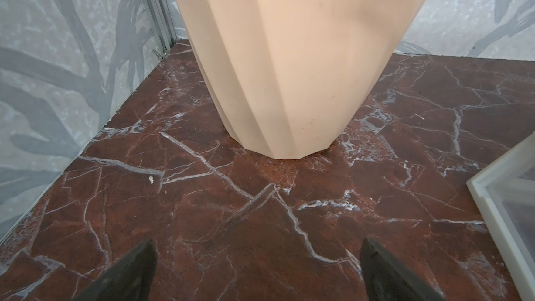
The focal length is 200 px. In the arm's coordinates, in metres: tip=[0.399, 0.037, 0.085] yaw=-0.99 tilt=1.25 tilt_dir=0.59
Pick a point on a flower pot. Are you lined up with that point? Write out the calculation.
Flower pot: pixel (297, 22)
Where the gripper would land if lowered vertically: (259, 285)
Error right in the picture: about 0.022 m
Error up in the picture: about 0.078 m
Picture right, in the arm's axes = (cos(yaw), sin(yaw)) = (cos(-0.99), sin(-0.99)) = (0.549, -0.836)
Picture up, in the arm's axes = (-sin(yaw), cos(yaw)) = (0.836, 0.549)
Move = error right * picture right + error up * picture up = 0.022 * (0.549, -0.836) + 0.078 * (0.836, 0.549) = (0.077, 0.024) m
Target = tip + move = (0.399, 0.037) + (0.077, 0.024) = (0.476, 0.061) m
Distance to move = sqrt(0.077^2 + 0.024^2) = 0.081 m
Lined up (within 0.02 m)? 0.081 >= 0.02, so no
